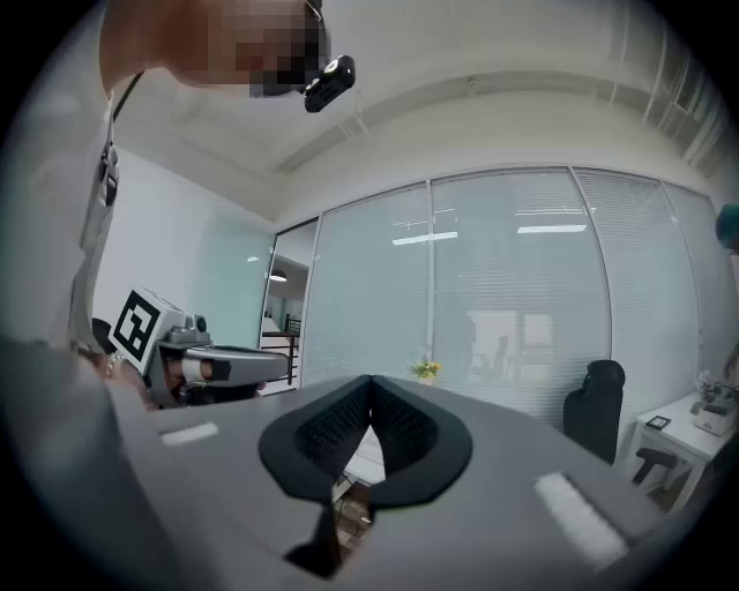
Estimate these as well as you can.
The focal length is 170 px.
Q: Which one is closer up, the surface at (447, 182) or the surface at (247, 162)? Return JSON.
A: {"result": "surface at (447, 182)"}
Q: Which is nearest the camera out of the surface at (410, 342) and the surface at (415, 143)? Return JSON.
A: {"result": "surface at (410, 342)"}
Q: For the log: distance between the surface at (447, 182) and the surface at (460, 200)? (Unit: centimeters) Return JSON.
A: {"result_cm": 20}
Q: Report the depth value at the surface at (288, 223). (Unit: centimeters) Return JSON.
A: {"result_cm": 203}
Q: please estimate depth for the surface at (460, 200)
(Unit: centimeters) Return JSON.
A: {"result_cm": 105}
